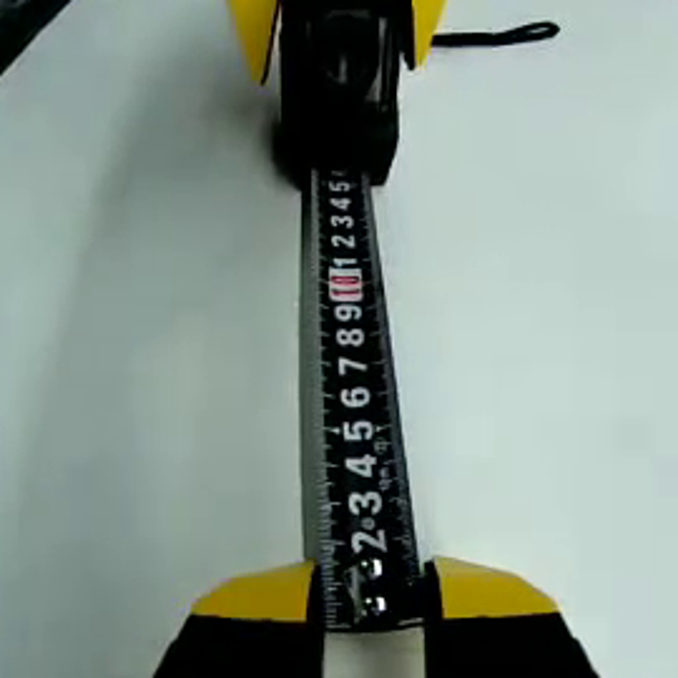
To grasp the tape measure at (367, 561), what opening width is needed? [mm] I'd estimate 25 millimeters.
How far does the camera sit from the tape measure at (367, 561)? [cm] Its depth is about 11.7 centimeters.
